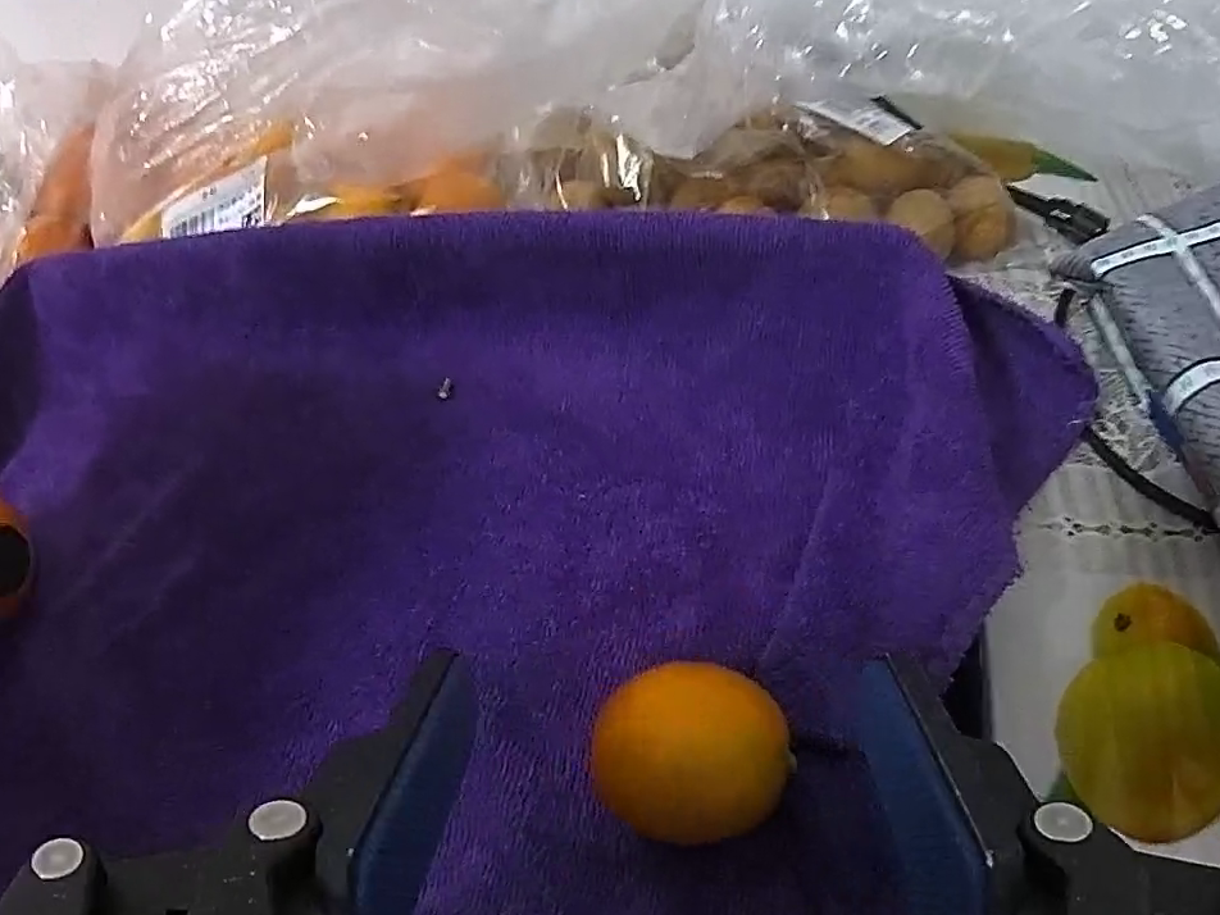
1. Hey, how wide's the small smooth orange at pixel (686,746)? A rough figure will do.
34 millimeters.
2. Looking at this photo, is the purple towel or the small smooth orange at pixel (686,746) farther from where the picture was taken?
The purple towel.
